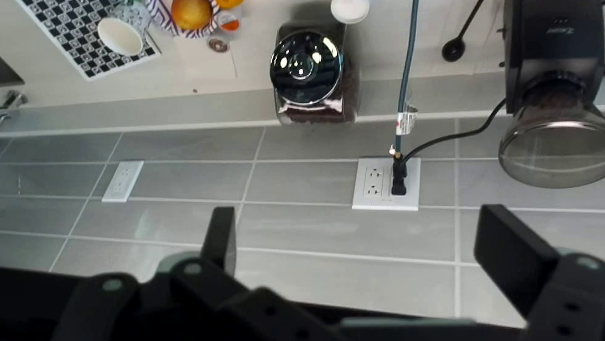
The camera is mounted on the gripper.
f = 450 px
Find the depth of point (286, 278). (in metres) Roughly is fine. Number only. 0.79
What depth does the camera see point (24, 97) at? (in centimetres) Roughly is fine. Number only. 126
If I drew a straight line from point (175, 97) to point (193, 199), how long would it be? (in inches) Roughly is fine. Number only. 13
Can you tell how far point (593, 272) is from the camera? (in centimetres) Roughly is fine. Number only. 12
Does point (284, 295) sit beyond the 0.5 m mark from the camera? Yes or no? Yes.
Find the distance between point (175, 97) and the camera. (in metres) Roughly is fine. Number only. 1.14
